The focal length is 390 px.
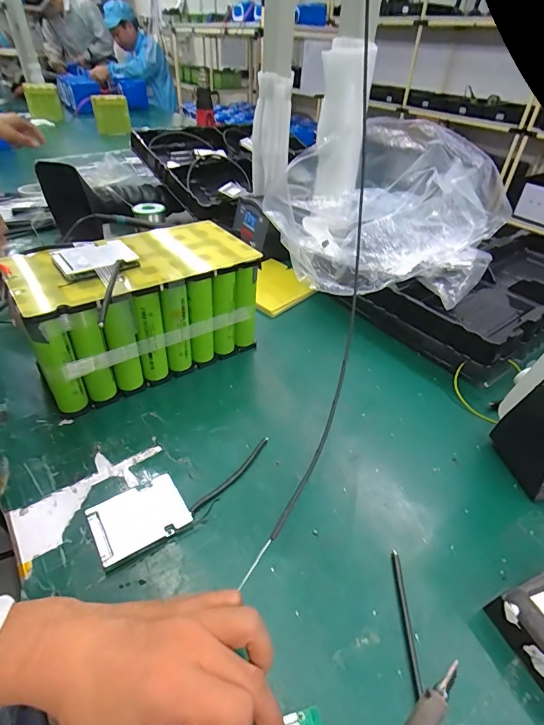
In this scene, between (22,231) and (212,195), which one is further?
(212,195)

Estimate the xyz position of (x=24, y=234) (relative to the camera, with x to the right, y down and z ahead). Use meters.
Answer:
(-0.534, -0.275, 0.844)

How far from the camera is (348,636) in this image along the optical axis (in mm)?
306

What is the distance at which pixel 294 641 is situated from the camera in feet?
0.984

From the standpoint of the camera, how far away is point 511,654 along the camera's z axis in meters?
0.302

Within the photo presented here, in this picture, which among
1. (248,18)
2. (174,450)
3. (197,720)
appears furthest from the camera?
(248,18)

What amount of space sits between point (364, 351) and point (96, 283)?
0.377m

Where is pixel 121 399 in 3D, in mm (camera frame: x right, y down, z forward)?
(-185, 45, 482)

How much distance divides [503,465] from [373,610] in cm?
23.0

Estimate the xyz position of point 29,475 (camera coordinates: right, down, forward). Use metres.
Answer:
(-0.243, 0.113, 0.394)

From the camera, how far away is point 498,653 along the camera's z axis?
0.995 feet

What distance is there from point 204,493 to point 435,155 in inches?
20.70

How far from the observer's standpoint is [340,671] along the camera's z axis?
288mm

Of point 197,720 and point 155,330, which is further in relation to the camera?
point 155,330

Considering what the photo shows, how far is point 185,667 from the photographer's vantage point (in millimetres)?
217

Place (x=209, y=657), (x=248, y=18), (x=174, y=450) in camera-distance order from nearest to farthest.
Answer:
(x=209, y=657)
(x=174, y=450)
(x=248, y=18)

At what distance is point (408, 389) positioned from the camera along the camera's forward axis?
538 mm

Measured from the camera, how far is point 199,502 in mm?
381

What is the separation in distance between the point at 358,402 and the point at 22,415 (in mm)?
401

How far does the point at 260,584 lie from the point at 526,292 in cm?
62.4

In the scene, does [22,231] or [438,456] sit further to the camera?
[22,231]

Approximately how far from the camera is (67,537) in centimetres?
34.8

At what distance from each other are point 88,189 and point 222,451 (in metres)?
0.696
